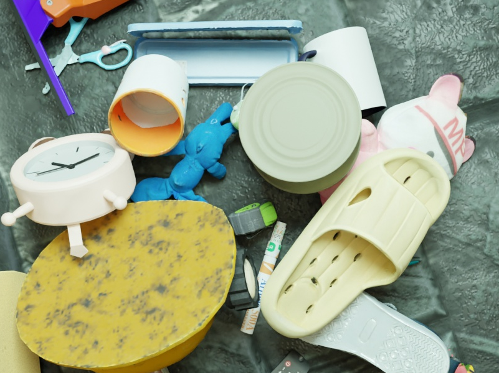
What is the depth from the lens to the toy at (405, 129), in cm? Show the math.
Opposite edges: (360, 139), (475, 140)
Physical size across the line of sight ≈ 13.8 cm
Size in pixels = √((475 - 360)² + (140 - 139)²) = 115 px
Focal length ≈ 570 px
Distance = focal length · physical size / size in pixels = 570 · 13.8 / 115 = 68.4 cm
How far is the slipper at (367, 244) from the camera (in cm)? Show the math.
Opposite edges: (427, 155), (286, 336)
Physical size across the line of sight ≈ 24.7 cm
Size in pixels = √((427 - 286)² + (336 - 155)²) = 229 px
Distance = focal length · physical size / size in pixels = 570 · 24.7 / 229 = 61.5 cm
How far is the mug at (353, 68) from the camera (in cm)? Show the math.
Opposite edges: (339, 28), (364, 117)
Physical size across the line of sight ≈ 11.0 cm
Size in pixels = √((364 - 339)² + (117 - 28)²) = 92 px
Distance = focal length · physical size / size in pixels = 570 · 11.0 / 92 = 68.2 cm
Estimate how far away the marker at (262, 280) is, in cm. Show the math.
Opposite edges: (281, 221), (246, 333)
Physical size across the line of sight ≈ 14.8 cm
Size in pixels = √((281 - 246)² + (333 - 221)²) = 117 px
Distance = focal length · physical size / size in pixels = 570 · 14.8 / 117 = 72.1 cm
